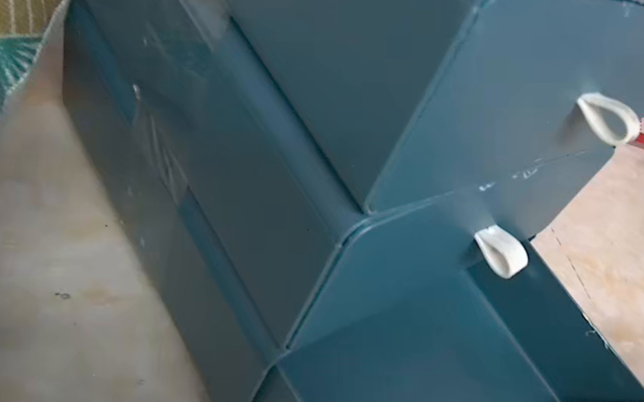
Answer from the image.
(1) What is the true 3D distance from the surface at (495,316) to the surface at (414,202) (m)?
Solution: 0.215 m
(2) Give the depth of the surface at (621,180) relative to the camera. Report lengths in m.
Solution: 0.563 m
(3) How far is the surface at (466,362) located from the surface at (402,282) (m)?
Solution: 0.131 m
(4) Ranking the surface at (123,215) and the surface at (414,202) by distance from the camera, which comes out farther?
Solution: The surface at (123,215)
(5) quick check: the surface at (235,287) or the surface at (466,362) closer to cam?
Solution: The surface at (235,287)
